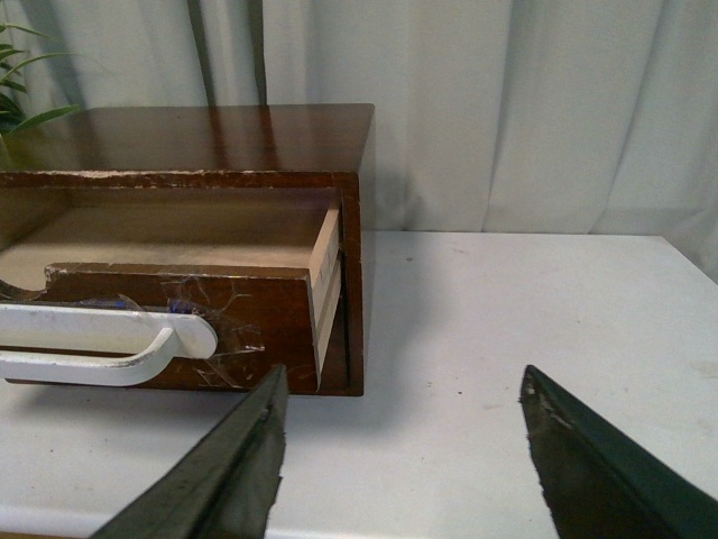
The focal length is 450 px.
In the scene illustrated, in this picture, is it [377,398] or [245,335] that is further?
[377,398]

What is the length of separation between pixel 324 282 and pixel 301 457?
0.167 m

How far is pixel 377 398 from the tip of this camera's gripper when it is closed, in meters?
0.319

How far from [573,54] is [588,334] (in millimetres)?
331

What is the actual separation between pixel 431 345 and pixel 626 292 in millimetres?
268

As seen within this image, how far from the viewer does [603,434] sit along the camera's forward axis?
76 mm

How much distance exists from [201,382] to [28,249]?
0.841 ft

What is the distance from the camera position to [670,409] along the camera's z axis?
39.0cm

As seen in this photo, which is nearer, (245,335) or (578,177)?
(245,335)

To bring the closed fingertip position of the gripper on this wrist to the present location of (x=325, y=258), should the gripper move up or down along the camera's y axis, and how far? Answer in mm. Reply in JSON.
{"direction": "up", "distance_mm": 32}

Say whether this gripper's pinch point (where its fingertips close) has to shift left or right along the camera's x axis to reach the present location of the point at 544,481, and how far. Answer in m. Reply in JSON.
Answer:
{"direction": "right", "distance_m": 0.029}

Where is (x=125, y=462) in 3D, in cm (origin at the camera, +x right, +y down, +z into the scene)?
(-18.7, 15.0, 35.4)

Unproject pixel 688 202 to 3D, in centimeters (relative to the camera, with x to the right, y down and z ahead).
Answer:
(46.4, -10.2, 62.4)

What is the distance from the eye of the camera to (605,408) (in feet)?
1.288

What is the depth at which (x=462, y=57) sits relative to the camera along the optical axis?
53.6 centimetres

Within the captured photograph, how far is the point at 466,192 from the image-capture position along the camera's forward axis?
63.4cm

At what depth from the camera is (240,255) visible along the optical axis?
366 mm

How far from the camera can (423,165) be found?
0.617 m

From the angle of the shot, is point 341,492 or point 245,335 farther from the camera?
point 341,492

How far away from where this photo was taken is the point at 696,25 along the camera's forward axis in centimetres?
50.8

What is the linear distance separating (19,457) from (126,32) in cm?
49.4

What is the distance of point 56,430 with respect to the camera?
0.383 metres

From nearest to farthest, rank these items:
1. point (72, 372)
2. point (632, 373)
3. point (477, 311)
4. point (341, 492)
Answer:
point (72, 372) < point (341, 492) < point (632, 373) < point (477, 311)

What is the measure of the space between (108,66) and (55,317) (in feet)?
1.588

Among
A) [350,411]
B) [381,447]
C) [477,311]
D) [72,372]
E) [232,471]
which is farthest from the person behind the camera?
[477,311]

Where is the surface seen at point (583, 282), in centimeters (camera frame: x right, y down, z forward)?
(28.5, 0.9, 56.4)

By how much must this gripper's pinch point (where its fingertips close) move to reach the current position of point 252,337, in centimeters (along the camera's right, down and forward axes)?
(-6.4, 1.1, 13.6)
